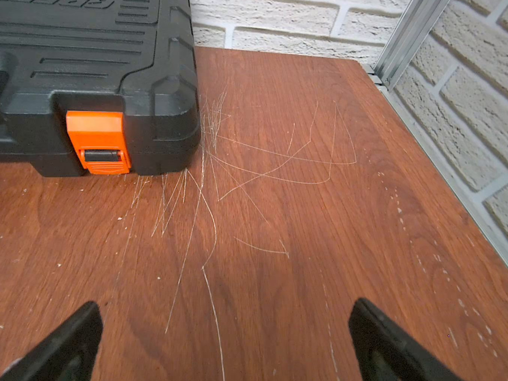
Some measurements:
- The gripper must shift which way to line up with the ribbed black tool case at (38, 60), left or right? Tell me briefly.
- Confirmed: left.
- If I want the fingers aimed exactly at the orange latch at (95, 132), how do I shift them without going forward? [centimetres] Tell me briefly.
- I'd say 8.8 centimetres to the left and 3.5 centimetres up.
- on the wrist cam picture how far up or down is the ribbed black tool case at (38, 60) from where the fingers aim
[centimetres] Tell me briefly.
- Move 7.4 centimetres up.
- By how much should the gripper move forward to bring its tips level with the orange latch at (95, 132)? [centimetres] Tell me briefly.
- 9.6 centimetres.
